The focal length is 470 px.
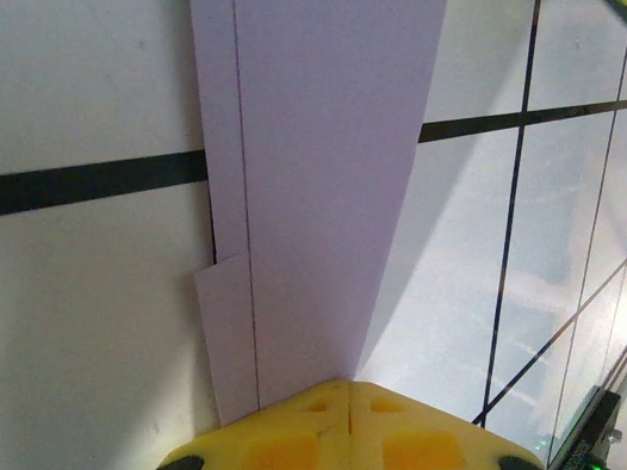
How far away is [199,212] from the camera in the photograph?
64 mm

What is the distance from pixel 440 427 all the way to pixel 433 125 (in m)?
0.06

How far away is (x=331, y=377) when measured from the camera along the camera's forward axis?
3.61 inches

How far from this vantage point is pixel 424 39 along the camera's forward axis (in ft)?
0.29

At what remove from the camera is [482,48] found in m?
0.10

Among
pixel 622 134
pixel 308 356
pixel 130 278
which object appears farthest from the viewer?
pixel 622 134

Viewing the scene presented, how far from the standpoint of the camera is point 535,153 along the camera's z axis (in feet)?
0.47

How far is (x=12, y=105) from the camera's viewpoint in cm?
4.6

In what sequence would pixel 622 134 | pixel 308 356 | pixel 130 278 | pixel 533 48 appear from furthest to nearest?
pixel 622 134
pixel 533 48
pixel 308 356
pixel 130 278

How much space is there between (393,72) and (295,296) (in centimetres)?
4.4

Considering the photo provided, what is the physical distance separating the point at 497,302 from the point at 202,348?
0.11m

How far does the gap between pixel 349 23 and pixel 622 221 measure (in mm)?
252

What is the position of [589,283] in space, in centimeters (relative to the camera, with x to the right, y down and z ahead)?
(14.2, 2.5, 23.5)

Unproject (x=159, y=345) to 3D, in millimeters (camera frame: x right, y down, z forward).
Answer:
(-21, 15, 64)

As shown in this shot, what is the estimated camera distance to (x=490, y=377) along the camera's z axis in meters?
0.16

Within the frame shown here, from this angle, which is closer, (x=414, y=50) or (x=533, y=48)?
(x=414, y=50)

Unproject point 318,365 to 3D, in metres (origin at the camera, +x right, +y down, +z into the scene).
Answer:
(0.001, 0.024, 0.088)

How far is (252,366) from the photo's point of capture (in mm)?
76

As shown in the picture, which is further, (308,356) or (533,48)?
(533,48)

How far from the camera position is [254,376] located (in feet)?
0.25

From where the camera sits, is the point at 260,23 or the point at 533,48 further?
the point at 533,48

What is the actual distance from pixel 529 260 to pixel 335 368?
0.333 feet

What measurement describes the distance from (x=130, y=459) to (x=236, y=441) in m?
0.01
